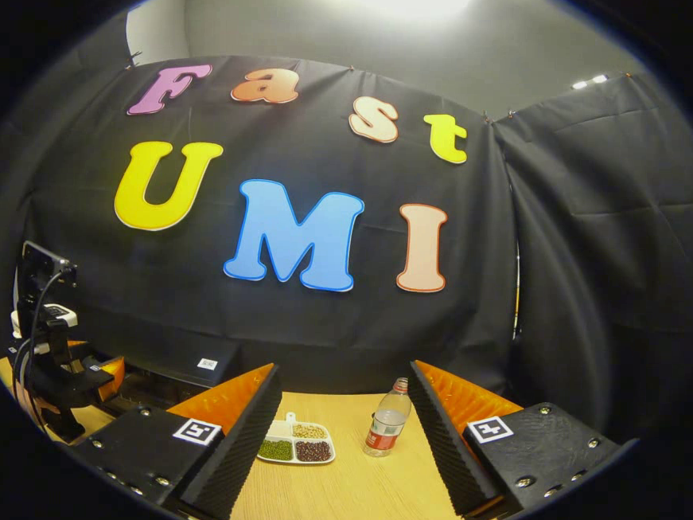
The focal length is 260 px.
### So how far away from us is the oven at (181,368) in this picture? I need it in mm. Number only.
282

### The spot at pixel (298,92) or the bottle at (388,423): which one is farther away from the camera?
spot at pixel (298,92)

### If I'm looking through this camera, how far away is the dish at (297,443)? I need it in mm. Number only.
338

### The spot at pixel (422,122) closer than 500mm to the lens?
Nope

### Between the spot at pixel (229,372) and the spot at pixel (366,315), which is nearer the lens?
spot at pixel (229,372)

